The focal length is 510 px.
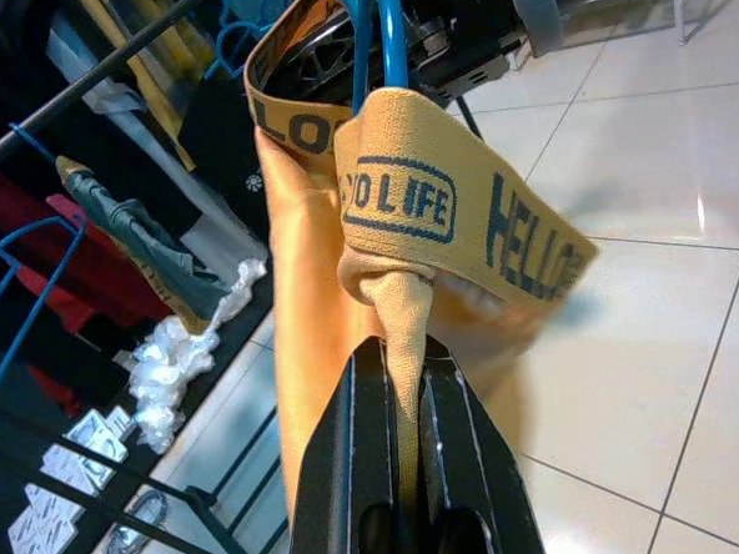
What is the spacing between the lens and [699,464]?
32.12 inches

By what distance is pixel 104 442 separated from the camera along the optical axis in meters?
1.397

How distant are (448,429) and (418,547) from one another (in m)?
0.017

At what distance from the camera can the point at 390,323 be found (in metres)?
0.087

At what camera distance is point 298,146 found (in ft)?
0.527

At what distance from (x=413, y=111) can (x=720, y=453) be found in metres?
0.969

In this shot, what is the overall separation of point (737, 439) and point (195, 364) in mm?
1229

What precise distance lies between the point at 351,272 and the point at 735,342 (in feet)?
3.468

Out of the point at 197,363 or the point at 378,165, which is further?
the point at 197,363

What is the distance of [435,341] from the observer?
9.6 cm

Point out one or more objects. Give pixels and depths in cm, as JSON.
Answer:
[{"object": "waistband", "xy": [458, 211], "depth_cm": 9.9}]

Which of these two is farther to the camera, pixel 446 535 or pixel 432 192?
pixel 432 192

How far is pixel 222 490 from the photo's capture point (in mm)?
1149

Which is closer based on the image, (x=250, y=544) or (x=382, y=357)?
(x=382, y=357)

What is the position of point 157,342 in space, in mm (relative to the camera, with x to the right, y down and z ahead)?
(-630, 195, 1486)

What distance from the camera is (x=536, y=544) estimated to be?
0.063 meters

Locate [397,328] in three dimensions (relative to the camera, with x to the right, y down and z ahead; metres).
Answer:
(0.005, 0.009, 0.086)

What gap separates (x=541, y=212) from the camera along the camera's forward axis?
13.1cm
